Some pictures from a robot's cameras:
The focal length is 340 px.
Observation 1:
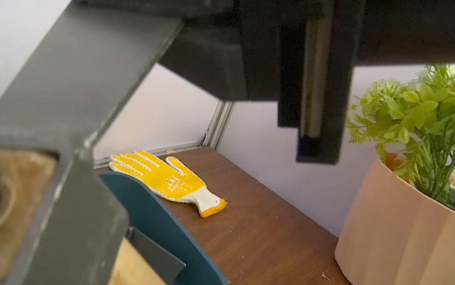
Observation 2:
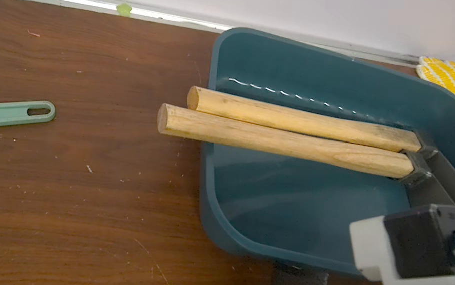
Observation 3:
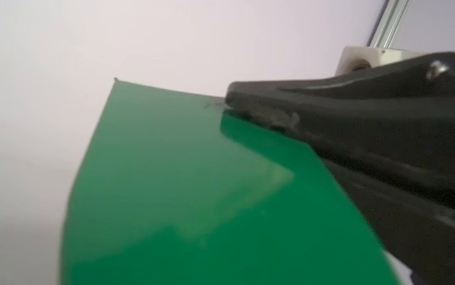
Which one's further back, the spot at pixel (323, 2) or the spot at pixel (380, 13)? the spot at pixel (380, 13)
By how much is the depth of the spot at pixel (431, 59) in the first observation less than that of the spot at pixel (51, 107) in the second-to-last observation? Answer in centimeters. 24.6 cm
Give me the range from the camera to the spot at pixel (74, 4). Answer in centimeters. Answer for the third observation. 35.5 cm
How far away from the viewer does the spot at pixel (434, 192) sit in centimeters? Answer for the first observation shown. 53.8 cm
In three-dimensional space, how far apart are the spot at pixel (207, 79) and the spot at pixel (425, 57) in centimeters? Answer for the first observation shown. 5.1 cm
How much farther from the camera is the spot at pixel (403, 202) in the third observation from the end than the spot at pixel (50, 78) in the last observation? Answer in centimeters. 15.0 cm
